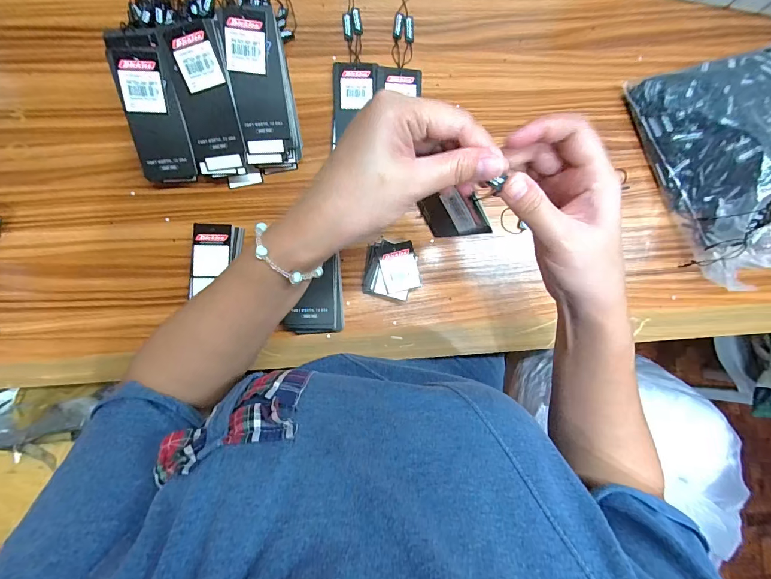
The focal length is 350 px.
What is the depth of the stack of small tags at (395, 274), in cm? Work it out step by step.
Endpoints: (391, 242), (391, 299)
Actual size ≈ 6.1 cm
Size in the image = 299 - 242 = 57 px
Depth = focal length * actual size / size in the image = 350 * 6.1 / 57 = 37.5 cm
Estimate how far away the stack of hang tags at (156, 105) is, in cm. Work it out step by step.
Endpoints: (129, 29), (171, 184)
Actual size ≈ 15.2 cm
Size in the image = sqrt((171 - 129)^2 + (184 - 29)^2) = 161 px
Depth = focal length * actual size / size in the image = 350 * 15.2 / 161 = 33.0 cm
